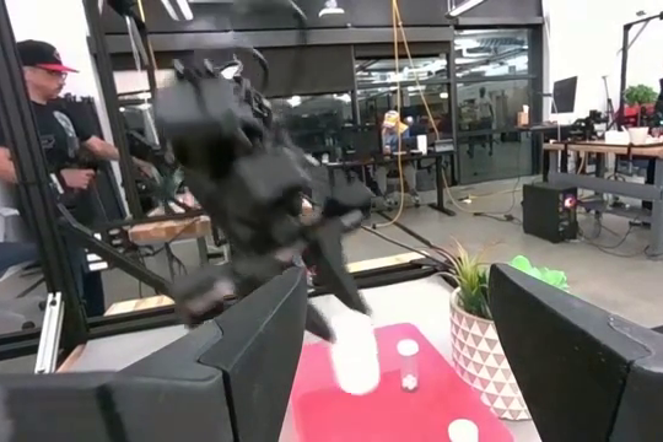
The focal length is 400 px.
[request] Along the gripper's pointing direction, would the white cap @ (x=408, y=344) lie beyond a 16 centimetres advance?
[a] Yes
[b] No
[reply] a
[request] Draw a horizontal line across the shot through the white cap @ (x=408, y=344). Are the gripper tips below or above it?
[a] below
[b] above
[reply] b
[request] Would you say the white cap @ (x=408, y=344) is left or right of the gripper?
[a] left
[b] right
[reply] b
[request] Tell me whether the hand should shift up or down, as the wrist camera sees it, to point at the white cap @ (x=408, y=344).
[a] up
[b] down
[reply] b
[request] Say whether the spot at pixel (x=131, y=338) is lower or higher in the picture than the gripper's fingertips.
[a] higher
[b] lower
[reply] b
